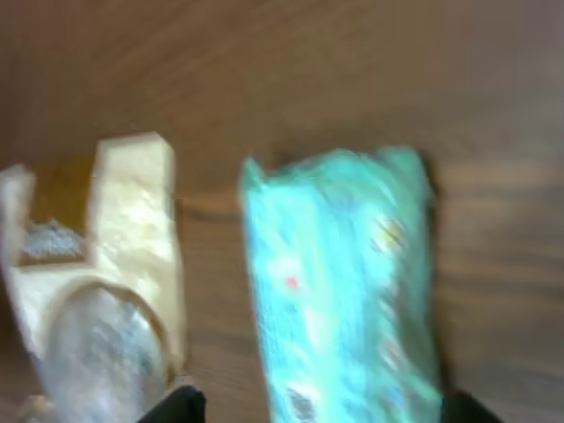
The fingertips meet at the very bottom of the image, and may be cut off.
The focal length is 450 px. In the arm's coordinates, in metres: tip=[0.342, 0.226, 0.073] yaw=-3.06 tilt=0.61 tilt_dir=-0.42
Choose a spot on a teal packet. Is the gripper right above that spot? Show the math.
Teal packet: at (333, 212)
Going straight down, the gripper lands at: (450, 315)
Gap right in the image ≈ -0.032 m
Gap up in the image ≈ 0.038 m
Image right, in the arm's axes = (cos(yaw), sin(yaw)) = (cos(-3.06), sin(-3.06)) = (-0.997, -0.082)
Image up, in the arm's axes = (-sin(yaw), cos(yaw)) = (0.082, -0.997)
Move = gap right × image right + gap up × image up = -0.032 × (-0.997, -0.082) + 0.038 × (0.082, -0.997) = (0.035, -0.035) m
Goal = tip + move = (0.342, 0.226) + (0.035, -0.035) = (0.377, 0.191) m
Length of the move = √(0.035² + (-0.035)²) = 0.049 m
Lined up (within 0.02 m)? 0.049 ≥ 0.02, so no
